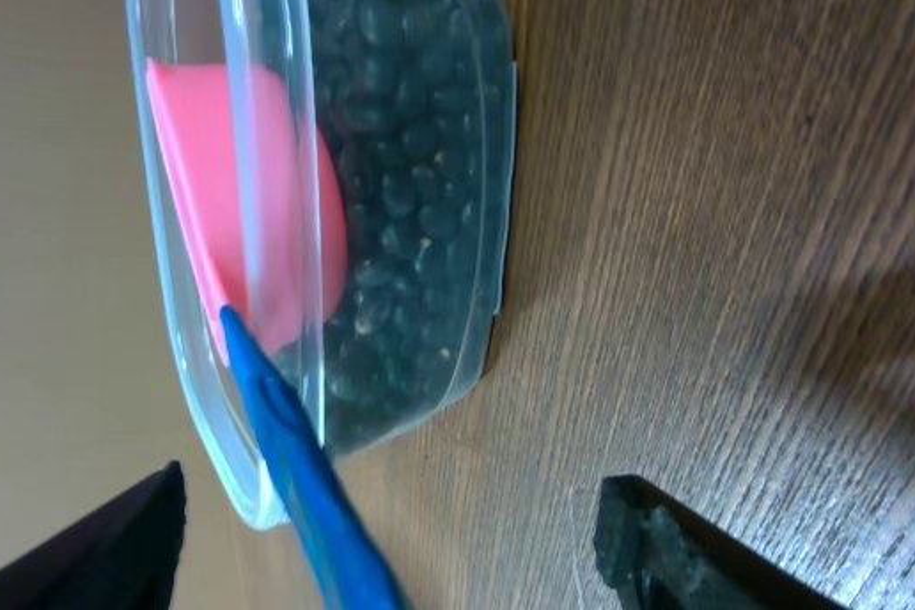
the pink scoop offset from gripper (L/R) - Left by 0.036 metres.
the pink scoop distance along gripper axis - 0.033 metres.
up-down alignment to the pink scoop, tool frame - Up by 0.034 metres.
